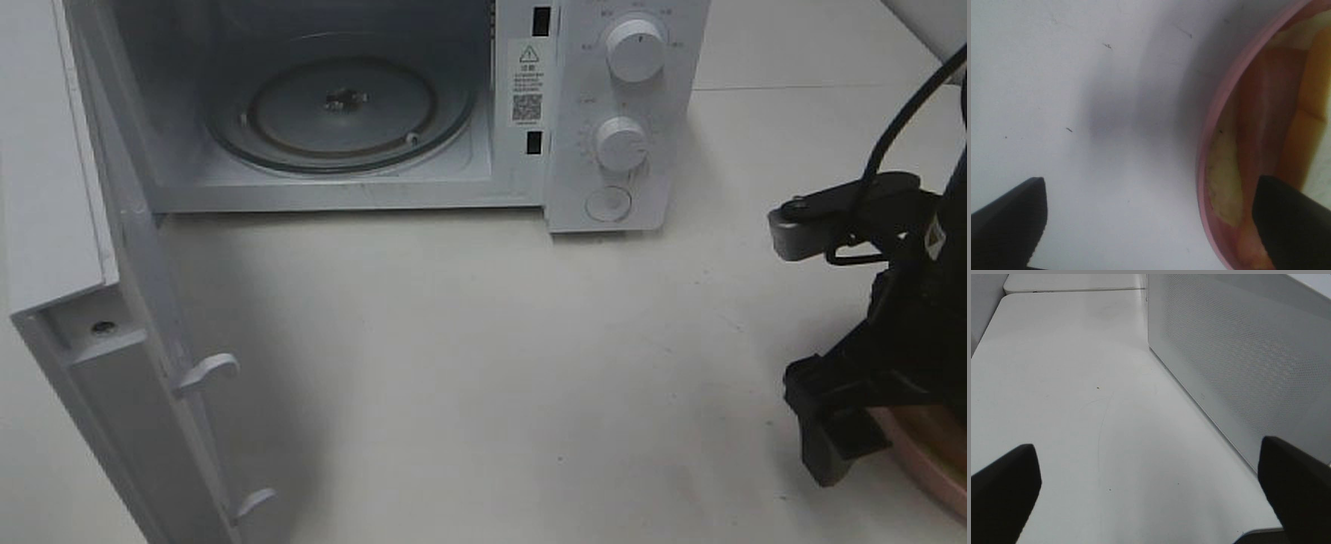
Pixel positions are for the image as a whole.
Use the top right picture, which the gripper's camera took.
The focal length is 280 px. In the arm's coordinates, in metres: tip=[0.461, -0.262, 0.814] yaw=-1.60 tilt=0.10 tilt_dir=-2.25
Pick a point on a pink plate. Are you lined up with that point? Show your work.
Pink plate: pixel (1210, 152)
Where the gripper would land: (1141, 133)
Gap right in the picture: about 0.039 m
Gap up in the picture: about -0.005 m
Picture right, in the arm's axes = (cos(yaw), sin(yaw)) = (cos(-1.60), sin(-1.60)) = (-0.029, -1.000)
Picture up, in the arm's axes = (-sin(yaw), cos(yaw)) = (1.000, -0.029)
Move = gap right * picture right + gap up * picture up = 0.039 * (-0.029, -1.000) + (-0.005) * (1.000, -0.029) = (-0.006, -0.039) m
Target = tip + move = (0.461, -0.262) + (-0.006, -0.039) = (0.455, -0.301) m
Distance to move = sqrt((-0.006)^2 + (-0.039)^2) = 0.039 m
Lined up (within 0.02 m)? 0.039 >= 0.02, so no
